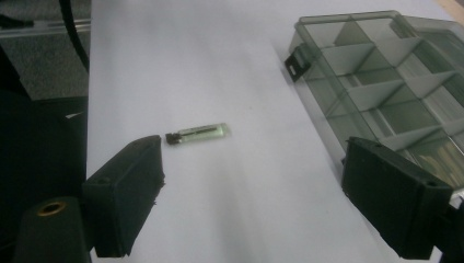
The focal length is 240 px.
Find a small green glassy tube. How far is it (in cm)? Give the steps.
Location: (210, 132)
Edges: (167, 138), (227, 129)
Apparent size = sqrt((227 - 167)**2 + (138 - 129)**2) = 61 px
Actual size ~ 5.3 cm
Distance = focal length * actual size / apparent size = 240 * 5.3 / 61 = 20.9 cm
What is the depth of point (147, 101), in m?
0.220
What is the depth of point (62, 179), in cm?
21.8
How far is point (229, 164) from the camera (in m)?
0.197
